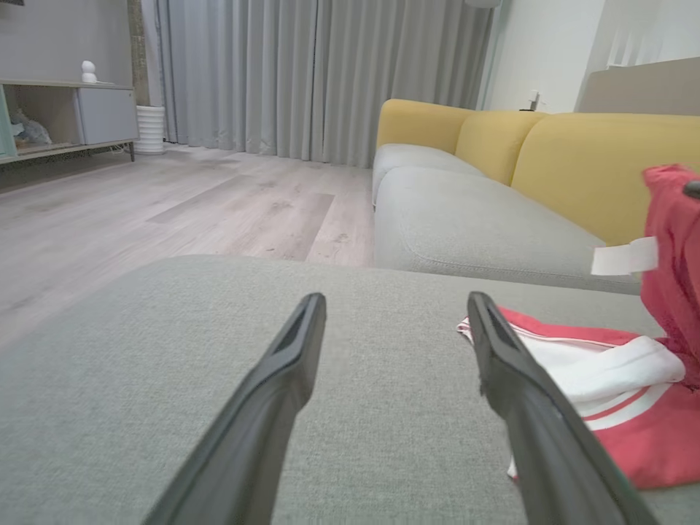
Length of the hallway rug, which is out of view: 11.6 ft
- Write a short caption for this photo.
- Gripper above a grey cushioned seat in a living room
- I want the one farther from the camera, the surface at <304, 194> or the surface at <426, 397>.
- the surface at <304, 194>
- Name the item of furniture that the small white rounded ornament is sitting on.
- The low cabinet on the left
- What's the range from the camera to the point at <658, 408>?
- 218 mm
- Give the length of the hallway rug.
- 11.6 ft
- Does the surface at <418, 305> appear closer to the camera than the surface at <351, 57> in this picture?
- yes
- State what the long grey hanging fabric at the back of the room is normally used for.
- Covering a window
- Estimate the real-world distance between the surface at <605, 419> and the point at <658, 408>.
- 45 mm
